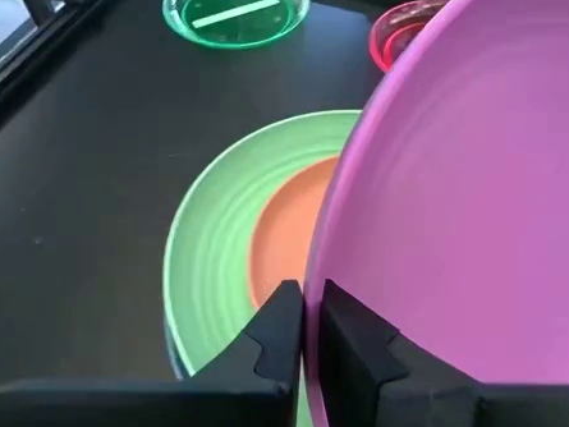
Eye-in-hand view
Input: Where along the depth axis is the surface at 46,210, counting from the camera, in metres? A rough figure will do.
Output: About 0.31 metres.
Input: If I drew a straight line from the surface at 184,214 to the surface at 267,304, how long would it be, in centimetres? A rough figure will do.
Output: About 19 centimetres.
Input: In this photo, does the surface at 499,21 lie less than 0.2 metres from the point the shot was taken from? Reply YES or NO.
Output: YES.
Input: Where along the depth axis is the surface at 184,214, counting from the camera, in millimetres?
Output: About 266 millimetres.
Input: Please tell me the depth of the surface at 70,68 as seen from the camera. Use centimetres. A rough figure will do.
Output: About 40 centimetres.
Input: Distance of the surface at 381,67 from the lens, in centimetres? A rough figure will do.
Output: About 40 centimetres.
